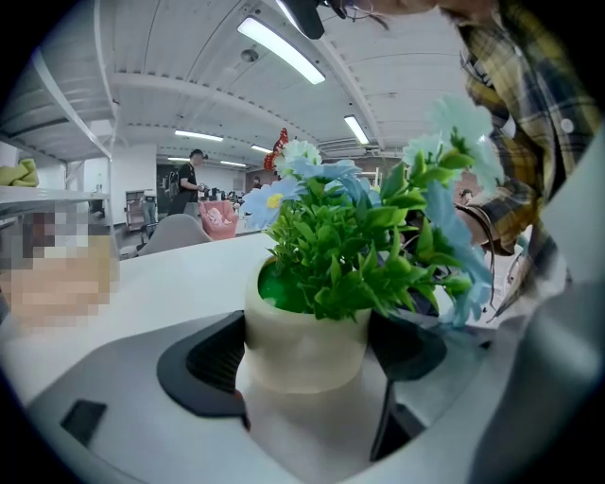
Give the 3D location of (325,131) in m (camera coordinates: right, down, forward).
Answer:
(0.561, -3.074, 3.382)

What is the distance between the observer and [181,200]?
1.271 m

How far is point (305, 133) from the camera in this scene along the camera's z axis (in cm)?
359.0

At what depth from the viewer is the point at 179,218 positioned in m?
0.774

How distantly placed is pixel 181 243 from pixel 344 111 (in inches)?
140.51

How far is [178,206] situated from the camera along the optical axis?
1261 millimetres

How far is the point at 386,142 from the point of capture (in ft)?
10.945

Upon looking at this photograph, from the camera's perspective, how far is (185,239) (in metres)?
0.789

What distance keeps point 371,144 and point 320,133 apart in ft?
4.987

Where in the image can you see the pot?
(302, 326)

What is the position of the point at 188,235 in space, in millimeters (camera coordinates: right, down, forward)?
(-780, -42, 800)

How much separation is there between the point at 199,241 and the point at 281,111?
337.5cm

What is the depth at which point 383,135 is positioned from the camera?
9.933ft

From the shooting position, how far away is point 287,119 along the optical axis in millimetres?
2863
